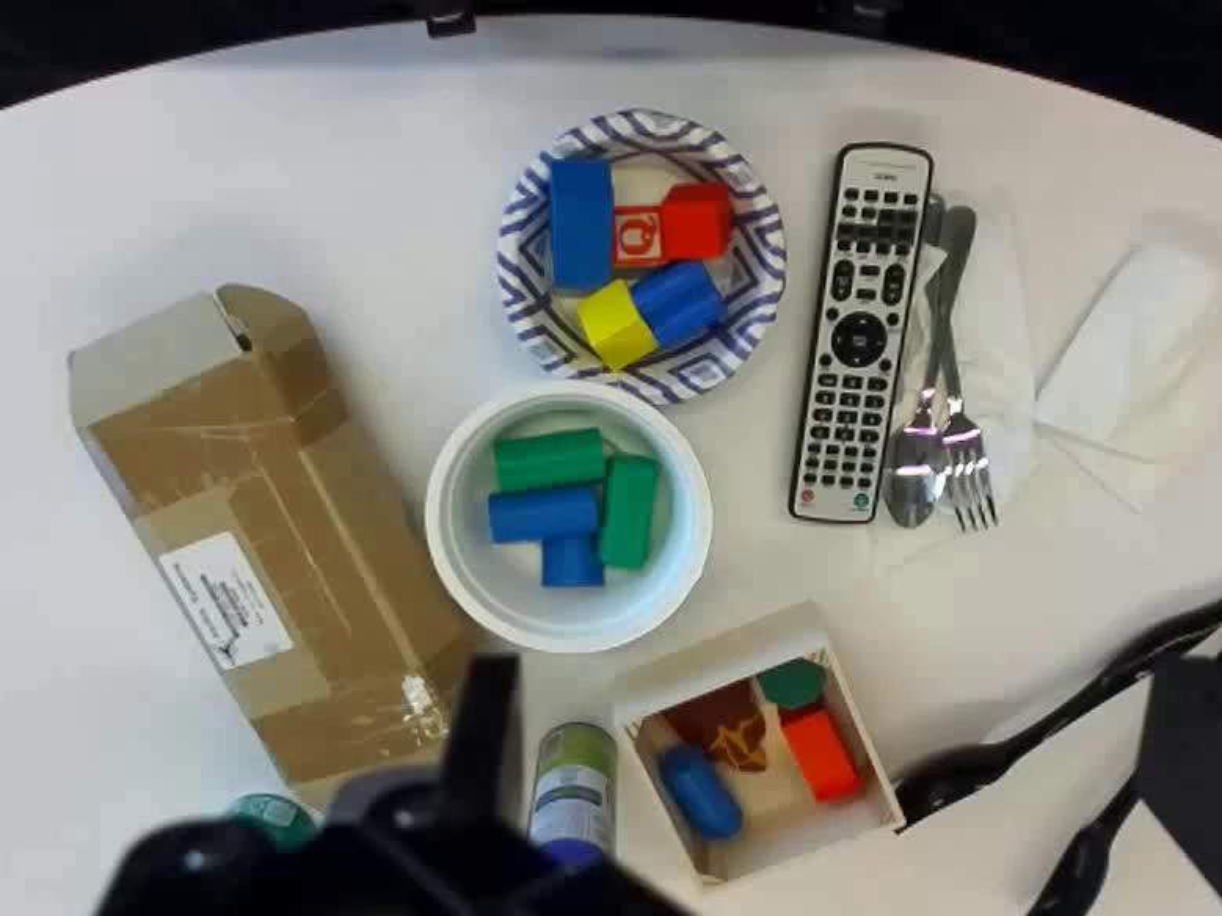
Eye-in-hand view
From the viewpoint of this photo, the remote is 25.2 inches away.
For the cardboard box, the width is 5.4 inches.
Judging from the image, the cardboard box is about 10.7 inches long.
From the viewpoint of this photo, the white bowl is 26.2 inches away.
